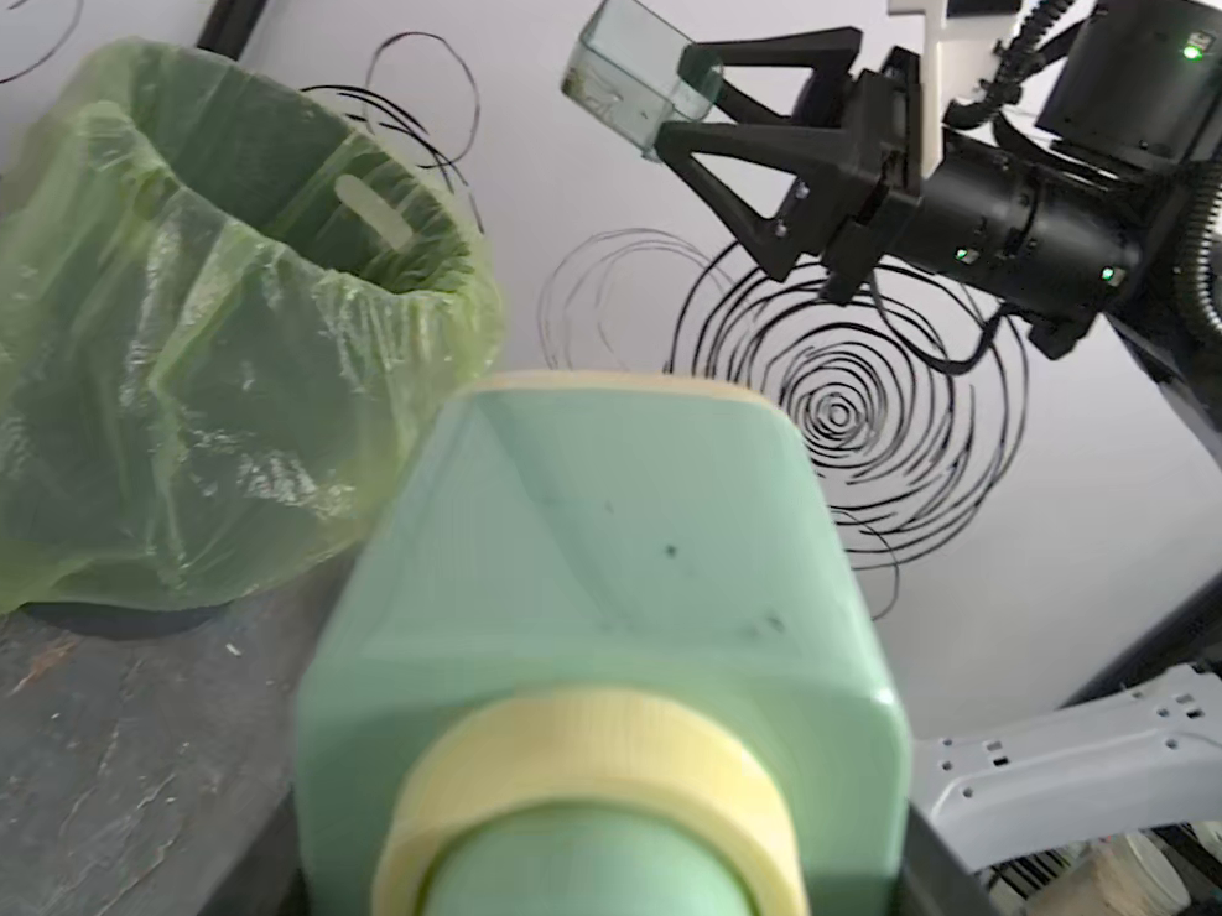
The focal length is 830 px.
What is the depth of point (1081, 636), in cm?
75.9
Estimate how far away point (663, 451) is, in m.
0.097
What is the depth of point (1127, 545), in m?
0.732
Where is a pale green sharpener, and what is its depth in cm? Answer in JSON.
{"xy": [606, 539], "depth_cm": 8.1}
